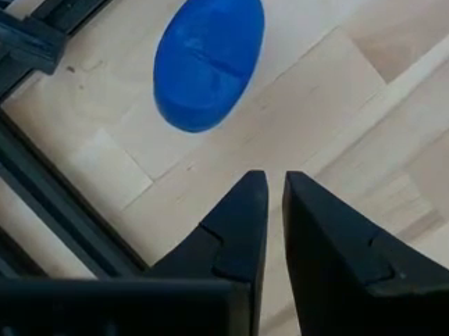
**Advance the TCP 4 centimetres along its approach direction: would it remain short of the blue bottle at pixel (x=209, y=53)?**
yes

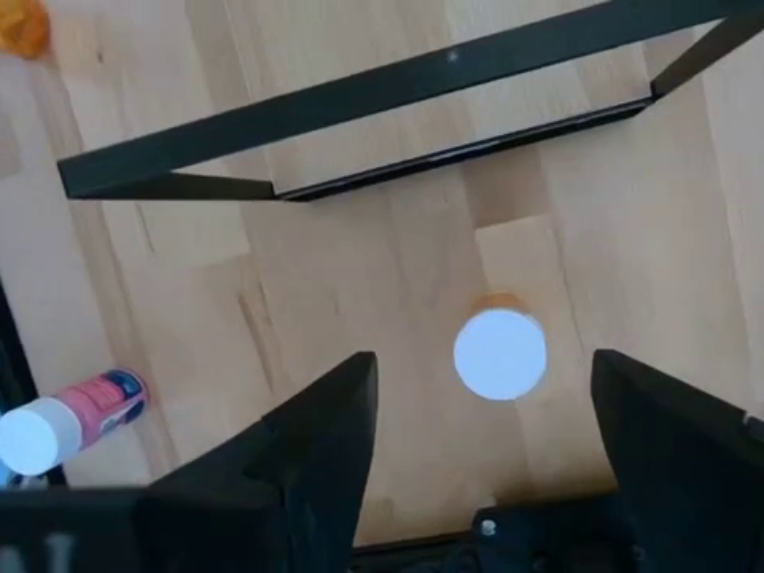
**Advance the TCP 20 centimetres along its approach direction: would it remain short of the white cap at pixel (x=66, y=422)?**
no

